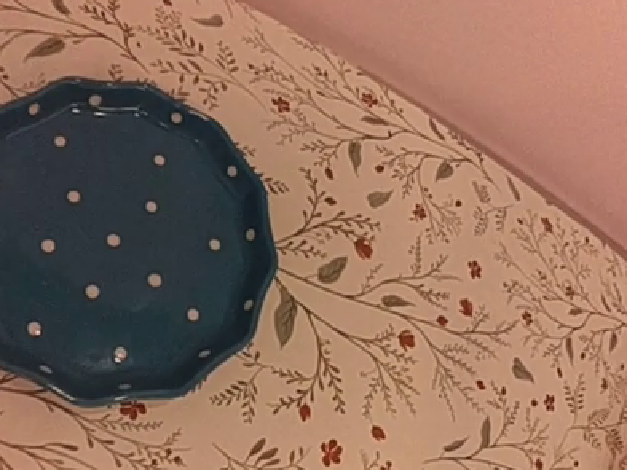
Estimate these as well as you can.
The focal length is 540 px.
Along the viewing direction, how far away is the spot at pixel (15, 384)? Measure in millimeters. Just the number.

247

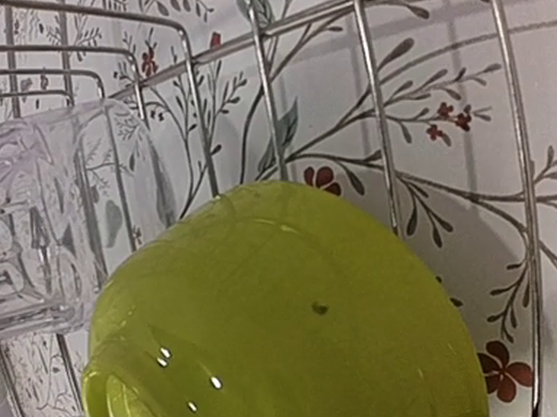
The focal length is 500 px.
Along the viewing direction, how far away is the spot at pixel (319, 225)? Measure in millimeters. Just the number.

101

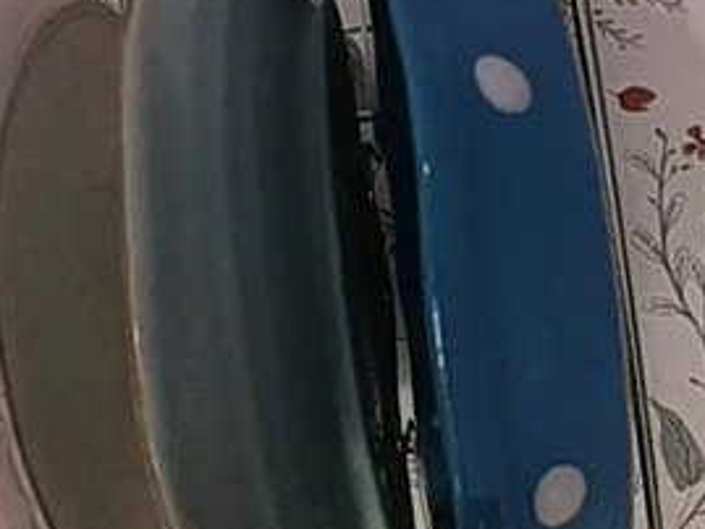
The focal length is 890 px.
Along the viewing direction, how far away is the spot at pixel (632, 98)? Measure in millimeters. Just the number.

282

